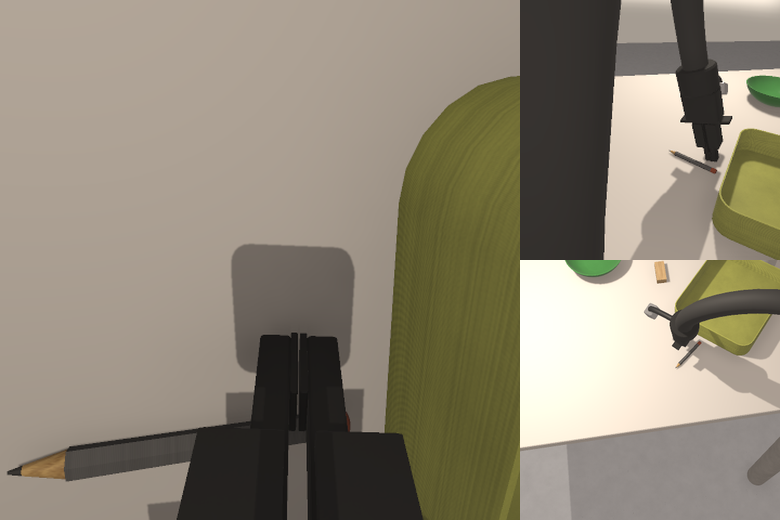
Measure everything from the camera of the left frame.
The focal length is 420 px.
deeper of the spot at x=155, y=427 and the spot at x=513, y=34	The spot at x=155, y=427.
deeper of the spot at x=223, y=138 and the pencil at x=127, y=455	The pencil at x=127, y=455.
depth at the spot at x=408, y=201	12 centimetres.
